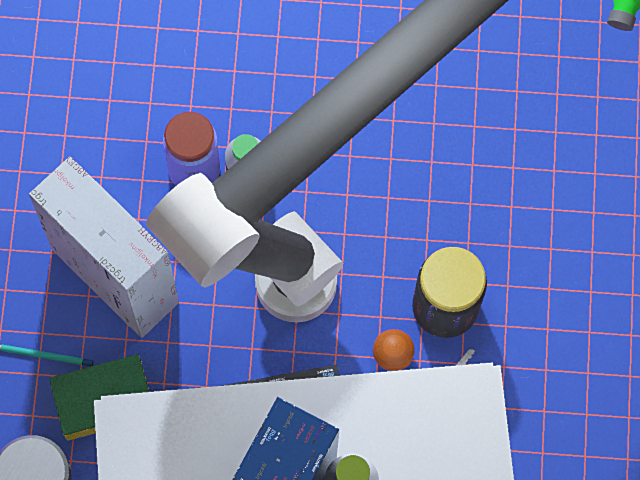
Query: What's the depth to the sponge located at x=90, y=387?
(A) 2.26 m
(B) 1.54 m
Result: A
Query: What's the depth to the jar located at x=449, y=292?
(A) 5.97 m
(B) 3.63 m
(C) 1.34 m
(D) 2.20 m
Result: D
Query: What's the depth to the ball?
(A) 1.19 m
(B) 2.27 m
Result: B
